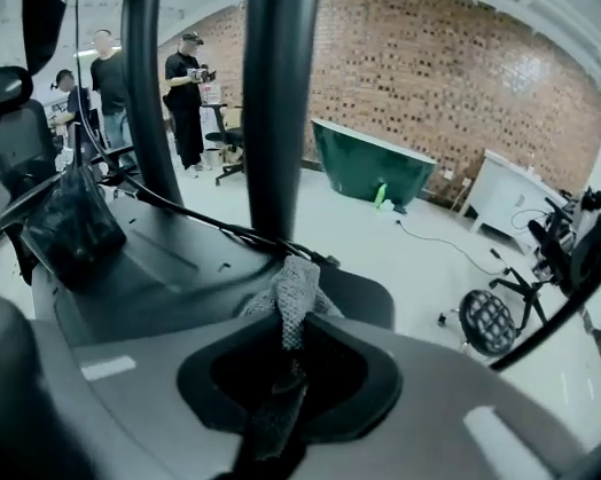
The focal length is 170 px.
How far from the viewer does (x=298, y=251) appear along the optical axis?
0.587 ft

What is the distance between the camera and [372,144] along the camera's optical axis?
1268 millimetres

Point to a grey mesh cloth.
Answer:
(296, 276)

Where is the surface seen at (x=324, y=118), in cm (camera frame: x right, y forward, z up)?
(30.0, 184.8, 149.5)

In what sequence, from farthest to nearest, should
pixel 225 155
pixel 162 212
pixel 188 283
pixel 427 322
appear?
pixel 225 155
pixel 427 322
pixel 162 212
pixel 188 283

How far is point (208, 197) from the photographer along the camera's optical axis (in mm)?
1533

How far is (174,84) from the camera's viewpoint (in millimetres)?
1191

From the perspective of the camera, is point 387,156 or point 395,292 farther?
point 387,156

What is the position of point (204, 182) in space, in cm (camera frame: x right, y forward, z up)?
(-110.9, 178.3, 65.4)

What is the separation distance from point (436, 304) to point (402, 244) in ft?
1.65

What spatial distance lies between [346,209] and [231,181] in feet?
4.28

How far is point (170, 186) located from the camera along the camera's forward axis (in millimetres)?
218

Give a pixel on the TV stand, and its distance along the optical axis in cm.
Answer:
[158, 264], 14.0 cm

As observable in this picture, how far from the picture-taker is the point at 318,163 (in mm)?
2241

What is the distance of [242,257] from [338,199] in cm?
161.3

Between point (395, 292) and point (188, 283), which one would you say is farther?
point (395, 292)

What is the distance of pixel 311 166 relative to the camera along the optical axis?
2315 millimetres

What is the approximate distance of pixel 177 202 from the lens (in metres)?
0.24

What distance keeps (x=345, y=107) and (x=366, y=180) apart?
1.00 m
